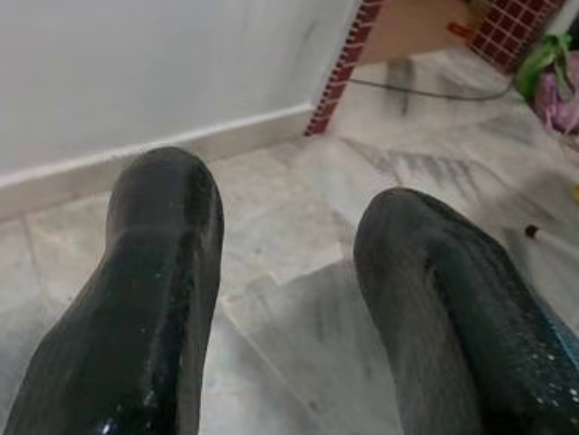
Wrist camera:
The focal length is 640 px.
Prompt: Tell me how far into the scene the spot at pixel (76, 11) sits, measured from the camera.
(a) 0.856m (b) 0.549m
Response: a

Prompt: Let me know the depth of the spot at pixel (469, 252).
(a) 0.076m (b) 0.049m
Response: a

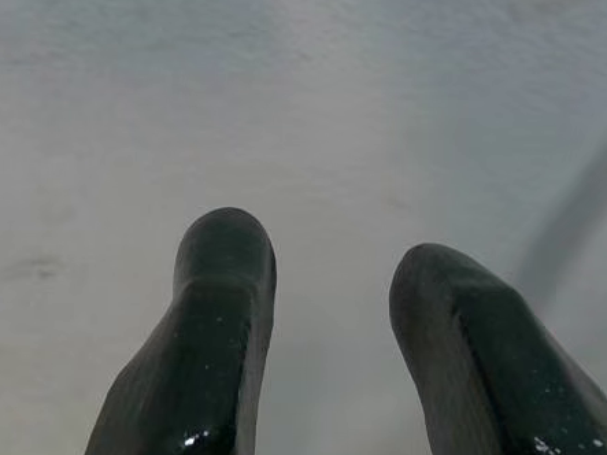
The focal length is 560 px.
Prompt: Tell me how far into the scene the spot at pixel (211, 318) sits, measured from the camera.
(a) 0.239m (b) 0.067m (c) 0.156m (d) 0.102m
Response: b

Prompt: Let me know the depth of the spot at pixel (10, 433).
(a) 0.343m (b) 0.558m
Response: a

